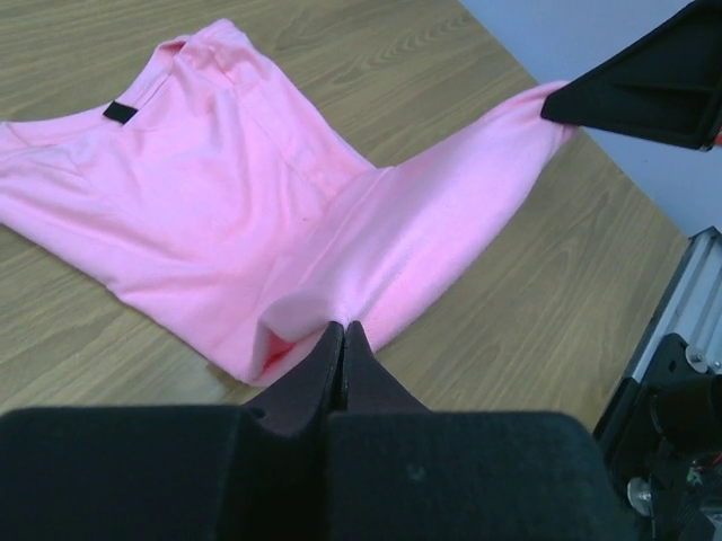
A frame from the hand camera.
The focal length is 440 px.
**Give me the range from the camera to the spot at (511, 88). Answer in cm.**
55.1 cm.

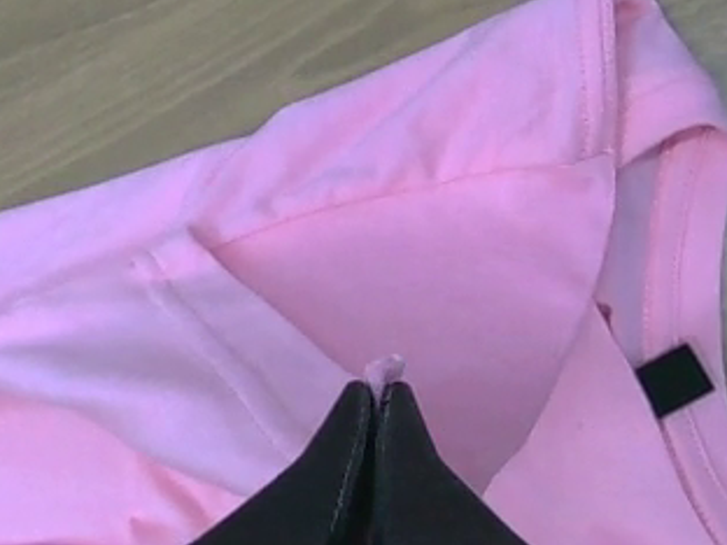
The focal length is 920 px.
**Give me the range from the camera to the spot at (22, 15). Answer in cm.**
34.3 cm.

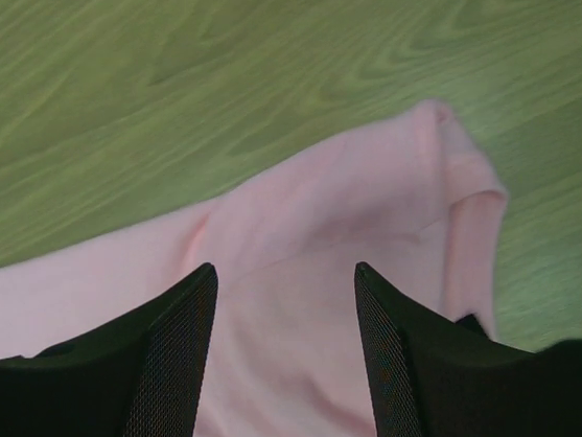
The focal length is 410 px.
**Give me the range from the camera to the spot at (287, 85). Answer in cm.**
21.6 cm.

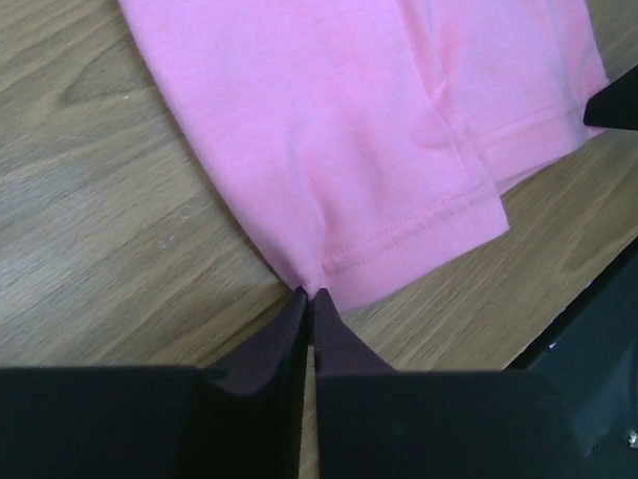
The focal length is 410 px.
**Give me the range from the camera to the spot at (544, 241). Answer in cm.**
19.5 cm.

